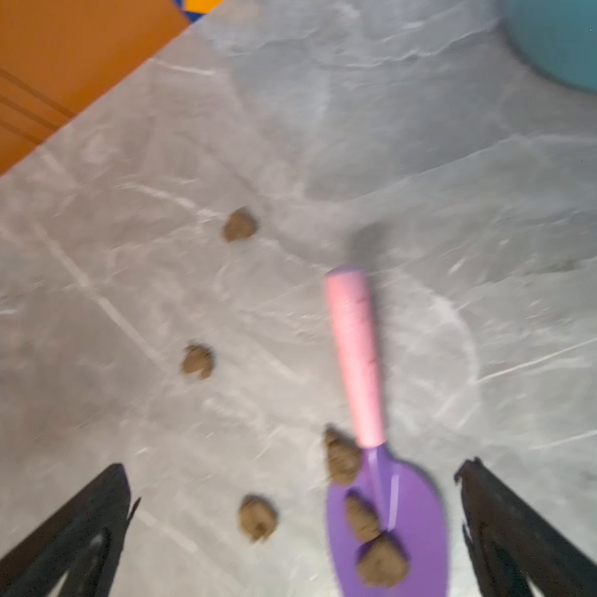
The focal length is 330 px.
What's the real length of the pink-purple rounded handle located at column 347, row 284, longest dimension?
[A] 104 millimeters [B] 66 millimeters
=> A
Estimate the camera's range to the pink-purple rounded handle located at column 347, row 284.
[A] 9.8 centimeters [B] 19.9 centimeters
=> B
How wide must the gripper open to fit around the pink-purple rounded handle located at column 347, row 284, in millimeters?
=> 23 millimeters
